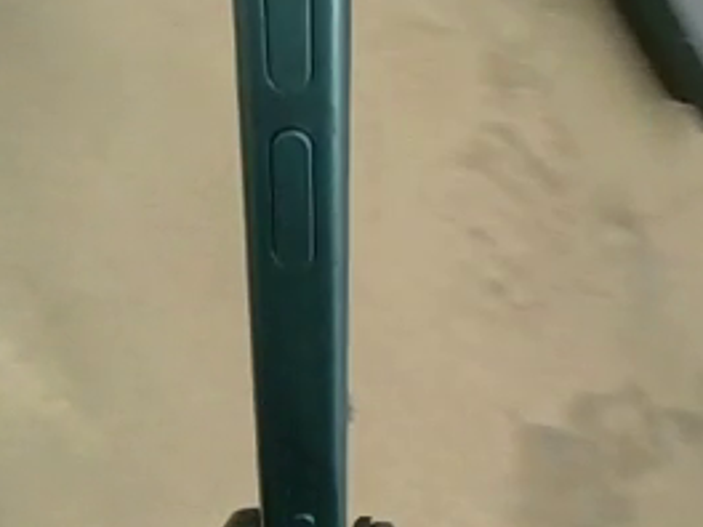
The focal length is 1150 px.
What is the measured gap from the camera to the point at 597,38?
1.247 feet

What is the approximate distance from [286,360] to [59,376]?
0.184m

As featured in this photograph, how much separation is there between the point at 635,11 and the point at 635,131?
0.165 feet

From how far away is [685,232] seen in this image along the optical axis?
428 mm

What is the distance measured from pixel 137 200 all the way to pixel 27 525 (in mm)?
84

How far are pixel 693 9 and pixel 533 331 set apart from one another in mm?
117

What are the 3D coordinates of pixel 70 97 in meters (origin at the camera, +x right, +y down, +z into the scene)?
(-0.065, -0.038, 0.269)

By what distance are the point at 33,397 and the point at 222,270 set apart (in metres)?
0.059

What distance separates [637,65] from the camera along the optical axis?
0.396 meters

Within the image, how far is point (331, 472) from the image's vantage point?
0.365 feet

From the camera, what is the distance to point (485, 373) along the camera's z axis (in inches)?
14.61

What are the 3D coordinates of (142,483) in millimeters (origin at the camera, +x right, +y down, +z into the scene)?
(-54, 57, 295)

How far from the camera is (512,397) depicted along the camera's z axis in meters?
0.381

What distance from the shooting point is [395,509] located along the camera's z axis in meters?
0.354

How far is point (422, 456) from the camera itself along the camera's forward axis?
357 millimetres

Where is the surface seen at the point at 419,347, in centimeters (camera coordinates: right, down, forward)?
(2.1, 2.6, 35.0)

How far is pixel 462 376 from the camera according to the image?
364 millimetres

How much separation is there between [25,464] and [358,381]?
103 millimetres
